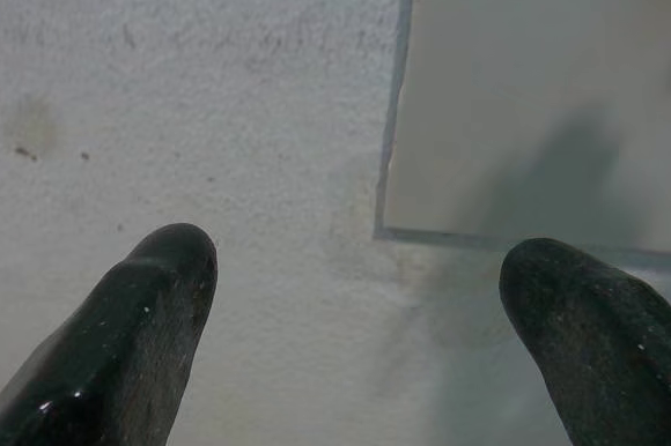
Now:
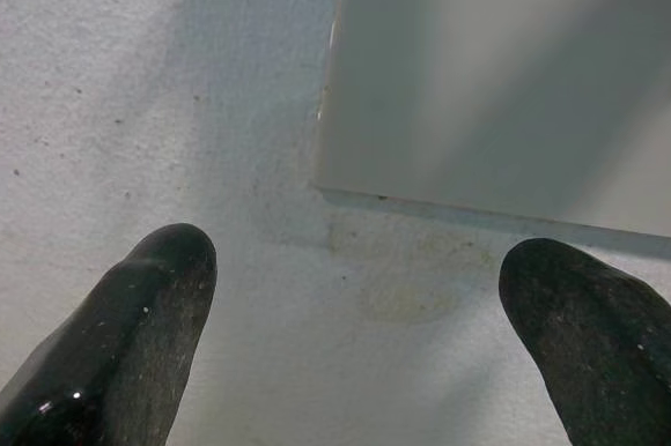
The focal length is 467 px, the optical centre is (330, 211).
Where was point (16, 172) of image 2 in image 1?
[119, 228]
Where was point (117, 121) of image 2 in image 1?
[210, 179]
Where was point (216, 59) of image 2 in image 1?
[298, 122]
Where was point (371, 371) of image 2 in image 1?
[439, 395]
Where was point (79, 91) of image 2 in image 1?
[177, 155]
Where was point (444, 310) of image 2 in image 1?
[507, 334]
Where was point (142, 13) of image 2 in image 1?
[235, 88]
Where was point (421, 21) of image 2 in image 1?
[477, 81]
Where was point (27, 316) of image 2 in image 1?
hidden
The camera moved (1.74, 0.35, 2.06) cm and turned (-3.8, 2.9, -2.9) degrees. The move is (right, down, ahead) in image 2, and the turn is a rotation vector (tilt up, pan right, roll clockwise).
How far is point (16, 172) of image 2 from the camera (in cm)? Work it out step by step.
In image 1: (119, 228)
Lens distortion: small
Corrected for the turn = (119, 228) rotated by (3.8, -2.9, 2.9) degrees = (90, 185)
Disparity in x = 90 - 16 = 74 px
Pixels from centre = 90 - 330 = -240 px
Depth = (focal length * move right - pixels from centre * move ahead) / disparity = (467 * 1.74 - (-240) * 2.06) / 74 = (812.58 - (-494.4)) / 74 = 1306.98 / 74 = 17.7 cm
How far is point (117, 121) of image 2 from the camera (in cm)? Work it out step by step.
In image 1: (210, 179)
Lens distortion: small
Corrected for the turn = (210, 179) rotated by (3.8, -2.9, 2.9) degrees = (186, 140)
Disparity in x = 186 - 117 = 69 px
Pixels from centre = 186 - 330 = -144 px
Depth = (focal length * move right - pixels from centre * move ahead) / disparity = (467 * 1.74 - (-144) * 2.06) / 69 = (812.58 - (-296.64)) / 69 = 1109.22 / 69 = 16.1 cm
